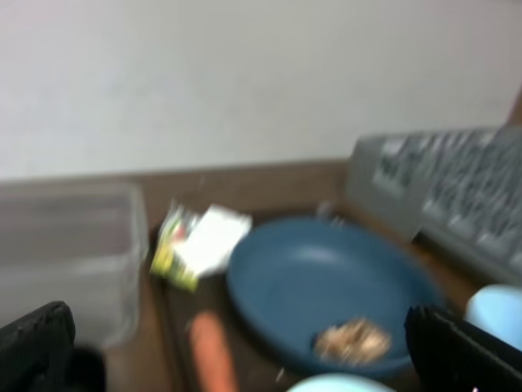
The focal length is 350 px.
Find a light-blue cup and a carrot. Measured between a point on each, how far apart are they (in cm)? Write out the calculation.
Light-blue cup: pixel (509, 311), depth ≈ 28.6 cm
Carrot: pixel (214, 371), depth ≈ 26.7 cm
Offset in the image plane ≈ 24.3 cm
Depth offset = 28.6 - 26.7 = 1.9 cm
Straight-line distance = sqrt(offset in the image plane^2 + depth offset^2) = sqrt(24.3^2 + 1.9^2) = 24.4 cm
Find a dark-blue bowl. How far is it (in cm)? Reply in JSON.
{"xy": [319, 273], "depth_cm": 41.5}
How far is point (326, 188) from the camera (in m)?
0.64
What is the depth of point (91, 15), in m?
0.49
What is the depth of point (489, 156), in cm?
71.5
